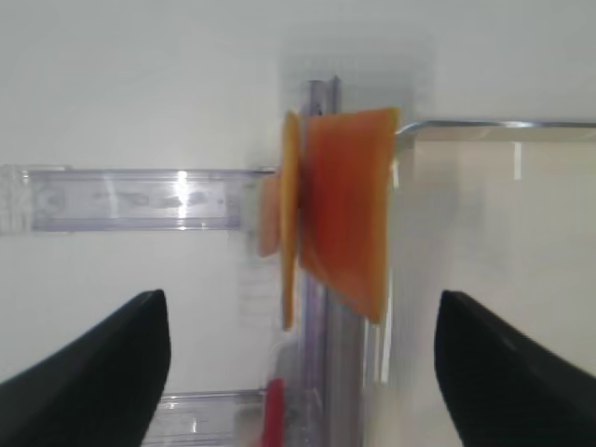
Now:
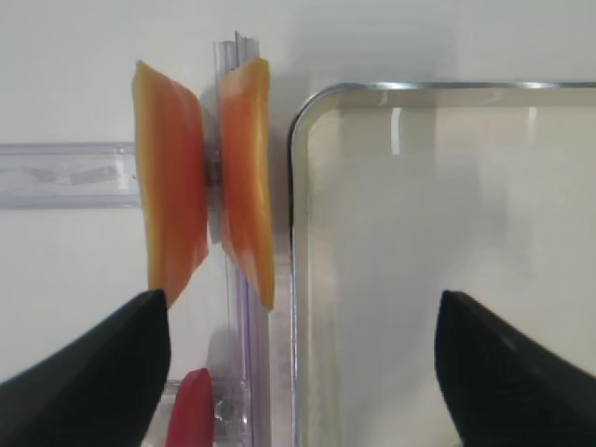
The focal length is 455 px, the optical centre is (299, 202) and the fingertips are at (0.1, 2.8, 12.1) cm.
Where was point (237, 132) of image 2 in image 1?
[354, 169]
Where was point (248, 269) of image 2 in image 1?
[347, 287]
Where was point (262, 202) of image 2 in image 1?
[382, 230]
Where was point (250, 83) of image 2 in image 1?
[376, 127]
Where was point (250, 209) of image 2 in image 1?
[367, 236]
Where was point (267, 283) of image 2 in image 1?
[380, 299]
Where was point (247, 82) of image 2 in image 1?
[372, 126]
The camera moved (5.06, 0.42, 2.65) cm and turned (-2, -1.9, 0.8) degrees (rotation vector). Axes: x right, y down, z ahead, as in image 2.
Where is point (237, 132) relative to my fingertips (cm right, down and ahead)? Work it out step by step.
Same point in image 1: (354, 169)
Lens distortion: small
Without the rotation = (354, 169) rotated by (2, 1.9, -0.8) degrees = (369, 152)
Shift in x = 369 − 237 = 132 px
Pixels from centre = 369 − 299 = 70 px
Depth = (focal length × move right − pixels from centre × move ahead) / shift = (455 × 5.06 − 70 × 2.65) / 132 = (2302.3 − 185.5) / 132 = 2116.8 / 132 = 16.0 cm
Right of the camera = (x − centre x) × depth / focal length = (237 − 299) × 16.0 / 455 = -2.2 cm
Down from the camera = (y − centre y) × depth / focal length = (132 − 202) × 16.0 / 455 = -2.5 cm
From the fingertips = (right, down, depth) − fingertips = (-2.2, -2.5, 16.0) − (0.1, 2.8, 12.1) = (-2.3, -5.3, 3.9) cm
Would closing now pinch that exact spot? no
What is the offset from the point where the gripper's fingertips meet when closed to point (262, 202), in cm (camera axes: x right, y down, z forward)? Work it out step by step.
Same point in image 1: (382, 230)
Lens distortion: small
Without the rotation = (382, 230) rotated by (2, 1.9, -0.8) degrees = (398, 213)
Shift in x = 398 − 262 = 136 px
Pixels from centre = 398 − 299 = 99 px
Depth = (focal length × move right − pixels from centre × move ahead) / shift = (455 × 5.06 − 99 × 2.65) / 136 = (2302.3 − 262.35) / 136 = 2039.95 / 136 = 15.0 cm
Right of the camera = (x − centre x) × depth / focal length = (262 − 299) × 15.0 / 455 = -1.2 cm
Down from the camera = (y − centre y) × depth / focal length = (202 − 202) × 15.0 / 455 = 0.0 cm
From the fingertips = (right, down, depth) − fingertips = (-1.2, 0.0, 15.0) − (0.1, 2.8, 12.1) = (-1.3, -2.8, 2.9) cm
Would closing now pinch that exact spot? no
